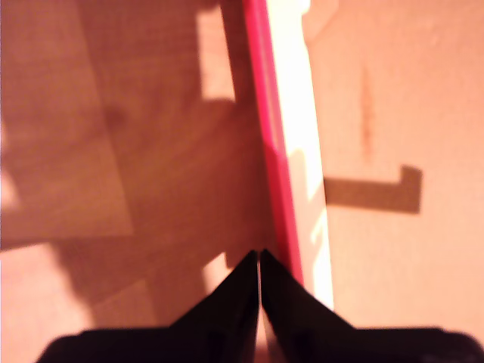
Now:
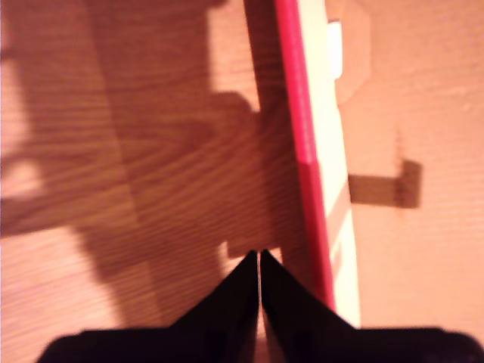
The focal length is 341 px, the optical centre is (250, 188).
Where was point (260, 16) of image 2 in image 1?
out of view
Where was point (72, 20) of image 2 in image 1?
out of view
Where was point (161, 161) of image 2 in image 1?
[51, 153]
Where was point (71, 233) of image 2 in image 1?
out of view
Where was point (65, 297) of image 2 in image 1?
out of view
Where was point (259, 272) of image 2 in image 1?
on the gripper
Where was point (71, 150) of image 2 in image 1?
out of view
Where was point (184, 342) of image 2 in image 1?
on the gripper
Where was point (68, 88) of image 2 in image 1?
out of view
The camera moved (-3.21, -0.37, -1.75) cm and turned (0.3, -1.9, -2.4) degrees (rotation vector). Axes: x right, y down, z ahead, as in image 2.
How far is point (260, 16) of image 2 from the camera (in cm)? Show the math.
Same point in image 1: out of view, so can't triangulate
Depth by eye ≈ 15.3 cm
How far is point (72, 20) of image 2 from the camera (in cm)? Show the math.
Same point in image 1: out of view, so can't triangulate
Depth by eye ≈ 13.7 cm
